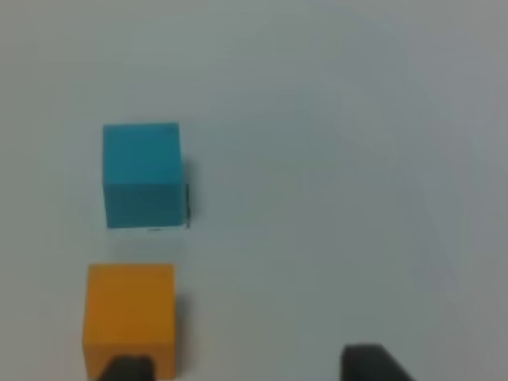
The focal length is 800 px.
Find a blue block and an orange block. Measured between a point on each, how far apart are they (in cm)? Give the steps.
Blue block: at (144, 169), depth ≈ 40.4 cm
Orange block: at (128, 297), depth ≈ 36.1 cm
Difference in the image plane ≈ 5.8 cm
Depth difference = 40.4 - 36.1 = 4.3 cm
Distance = √(difference in the image plane² + depth difference²) = √(5.8² + 4.3²) = 7.2 cm
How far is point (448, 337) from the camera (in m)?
0.393
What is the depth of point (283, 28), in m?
0.541
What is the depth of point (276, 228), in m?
0.434
